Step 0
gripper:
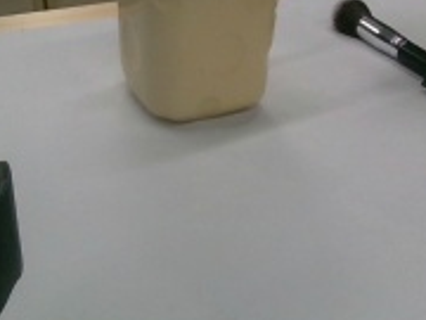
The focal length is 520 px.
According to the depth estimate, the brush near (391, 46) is 40.9 cm from the camera.
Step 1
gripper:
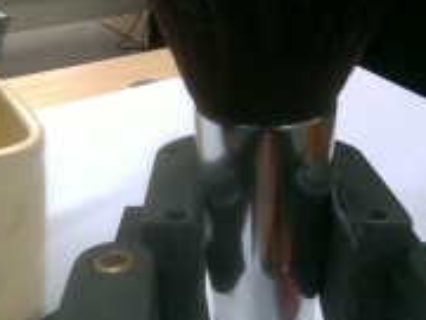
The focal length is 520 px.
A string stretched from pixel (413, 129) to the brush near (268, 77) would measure 49.1 cm.
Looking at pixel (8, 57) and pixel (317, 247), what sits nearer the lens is pixel (317, 247).
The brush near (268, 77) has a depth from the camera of 7.3 cm.
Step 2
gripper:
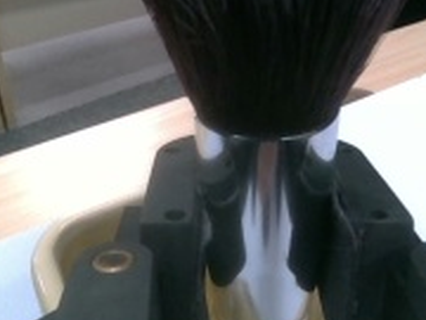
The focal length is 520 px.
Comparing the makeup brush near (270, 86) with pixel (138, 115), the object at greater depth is pixel (138, 115).
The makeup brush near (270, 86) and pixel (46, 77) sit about 172.2 cm from each other.
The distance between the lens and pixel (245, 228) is 8.5 cm.
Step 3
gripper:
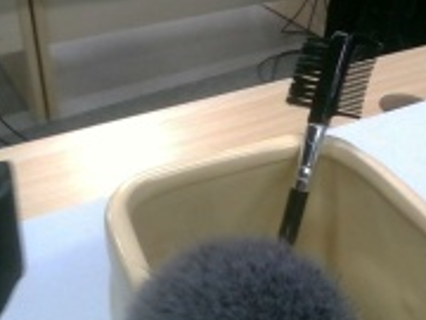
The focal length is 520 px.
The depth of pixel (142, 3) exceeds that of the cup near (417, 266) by 133.3 cm.
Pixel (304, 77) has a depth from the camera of 15.8 cm.
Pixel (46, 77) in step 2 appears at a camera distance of 168.1 cm.
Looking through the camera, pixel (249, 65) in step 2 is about 7.2 cm away.
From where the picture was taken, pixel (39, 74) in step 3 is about 140.8 cm away.
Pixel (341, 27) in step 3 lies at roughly 139.4 cm from the camera.
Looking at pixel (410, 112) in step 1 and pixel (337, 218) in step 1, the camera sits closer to pixel (337, 218) in step 1.
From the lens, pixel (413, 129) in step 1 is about 52.3 cm away.
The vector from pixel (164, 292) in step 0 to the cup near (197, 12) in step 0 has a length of 14.6 cm.
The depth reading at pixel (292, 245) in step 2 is 8.6 cm.
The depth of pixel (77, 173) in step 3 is 33.6 cm.
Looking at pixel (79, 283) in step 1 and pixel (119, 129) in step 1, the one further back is pixel (119, 129) in step 1.
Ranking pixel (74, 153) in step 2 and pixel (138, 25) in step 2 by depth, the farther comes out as pixel (138, 25) in step 2.
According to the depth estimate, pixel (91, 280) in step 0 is 21.4 cm from the camera.
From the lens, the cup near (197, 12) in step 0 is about 27.2 cm away.
